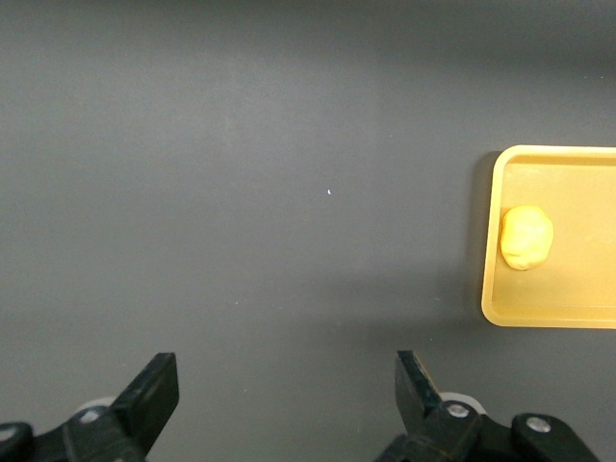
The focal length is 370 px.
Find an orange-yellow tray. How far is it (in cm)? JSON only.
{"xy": [570, 291], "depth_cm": 57.0}
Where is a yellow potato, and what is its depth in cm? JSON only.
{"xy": [526, 236], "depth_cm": 51.0}
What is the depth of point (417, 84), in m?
0.53
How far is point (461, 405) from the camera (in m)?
0.12
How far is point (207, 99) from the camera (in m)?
0.54
